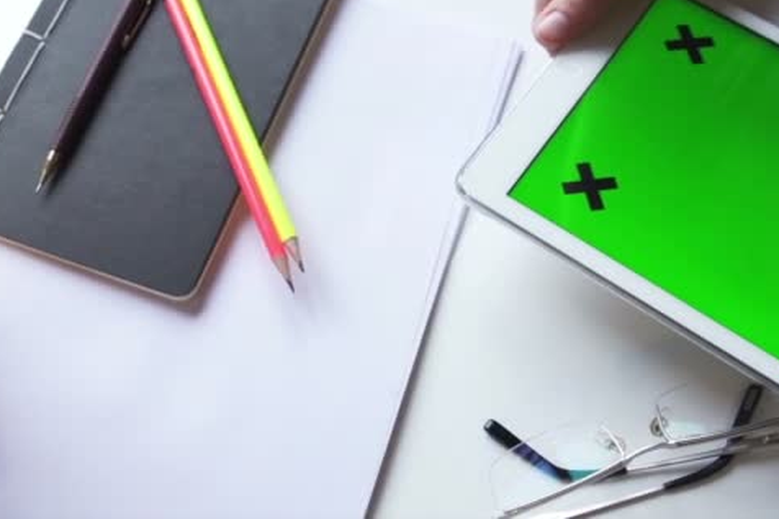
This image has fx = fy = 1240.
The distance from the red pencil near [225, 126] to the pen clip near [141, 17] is 0.09 meters.
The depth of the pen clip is 0.68 meters.
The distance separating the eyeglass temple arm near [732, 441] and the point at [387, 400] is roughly 0.16 meters.
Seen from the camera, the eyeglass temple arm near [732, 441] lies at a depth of 0.58 meters.
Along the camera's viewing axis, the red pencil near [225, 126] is 0.65 meters out.
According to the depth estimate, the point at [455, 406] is 0.60 meters from the camera.
